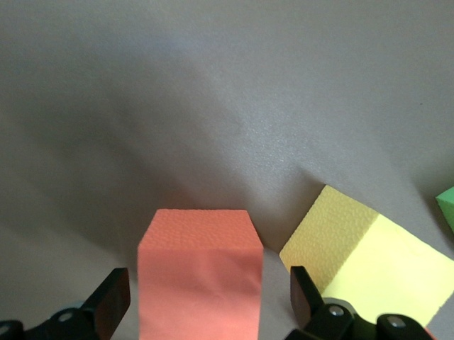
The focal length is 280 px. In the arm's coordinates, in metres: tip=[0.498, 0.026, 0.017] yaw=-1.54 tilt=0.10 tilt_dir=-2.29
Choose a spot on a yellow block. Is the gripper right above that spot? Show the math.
Yellow block: pixel (362, 258)
Going straight down, the gripper lands at: (210, 270)
Gap right in the image ≈ 0.074 m
Gap up in the image ≈ 0.021 m
Image right, in the arm's axes = (cos(yaw), sin(yaw)) = (cos(-1.54), sin(-1.54)) = (0.031, -1.000)
Image up, in the arm's axes = (-sin(yaw), cos(yaw)) = (1.000, 0.031)
Move = gap right × image right + gap up × image up = 0.074 × (0.031, -1.000) + 0.021 × (1.000, 0.031) = (0.023, -0.073) m
Target = tip + move = (0.498, 0.026) + (0.023, -0.073) = (0.521, -0.047) m
Distance to move = √(0.023² + (-0.073)²) = 0.077 m
Lined up (within 0.02 m)? 0.077 ≥ 0.02, so no
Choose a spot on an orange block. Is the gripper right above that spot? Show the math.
Orange block: pixel (201, 256)
Going straight down, the gripper lands at: (210, 270)
Gap right in the image ≈ -0.004 m
Gap up in the image ≈ 0.026 m
Image right, in the arm's axes = (cos(yaw), sin(yaw)) = (cos(-1.54), sin(-1.54)) = (0.031, -1.000)
Image up, in the arm's axes = (-sin(yaw), cos(yaw)) = (1.000, 0.031)
Move = gap right × image right + gap up × image up = -0.004 × (0.031, -1.000) + 0.026 × (1.000, 0.031) = (0.026, 0.005) m
Target = tip + move = (0.498, 0.026) + (0.026, 0.005) = (0.524, 0.031) m
Distance to move = √(0.026² + 0.005²) = 0.026 m
Lined up (within 0.02 m)? 0.026 ≥ 0.02, so no
